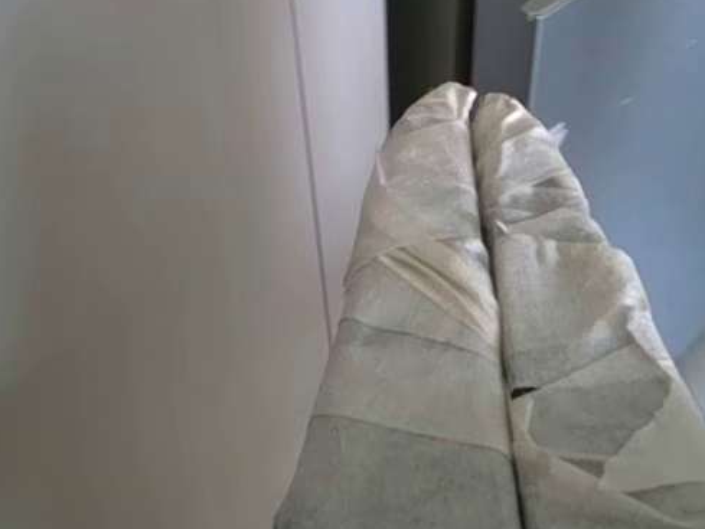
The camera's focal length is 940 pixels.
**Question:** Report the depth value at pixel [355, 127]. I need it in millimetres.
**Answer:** 593 mm.

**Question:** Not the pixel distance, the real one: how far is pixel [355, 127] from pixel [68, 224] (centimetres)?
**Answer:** About 20.0 cm.

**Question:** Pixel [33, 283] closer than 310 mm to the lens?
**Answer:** Nope.

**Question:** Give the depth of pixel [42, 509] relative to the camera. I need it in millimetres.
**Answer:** Somewhere near 599 mm.

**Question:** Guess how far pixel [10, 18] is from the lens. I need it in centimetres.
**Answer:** 37.9 cm, roughly.

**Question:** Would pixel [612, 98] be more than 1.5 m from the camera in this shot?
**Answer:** Nope.

